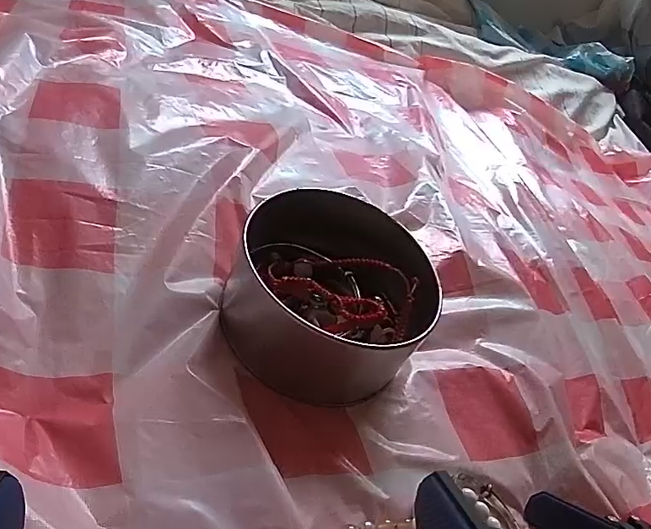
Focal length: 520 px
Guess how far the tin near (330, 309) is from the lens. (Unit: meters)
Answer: 0.230 meters from the camera.
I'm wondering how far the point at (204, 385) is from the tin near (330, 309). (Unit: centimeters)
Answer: It's about 6.5 centimeters.
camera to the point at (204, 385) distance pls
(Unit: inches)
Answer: Somewhere near 7.9 inches.
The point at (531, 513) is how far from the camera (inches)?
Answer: Around 8.7 inches.
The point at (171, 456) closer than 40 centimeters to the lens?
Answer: Yes.
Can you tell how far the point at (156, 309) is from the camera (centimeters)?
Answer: Roughly 22.2 centimeters from the viewpoint.
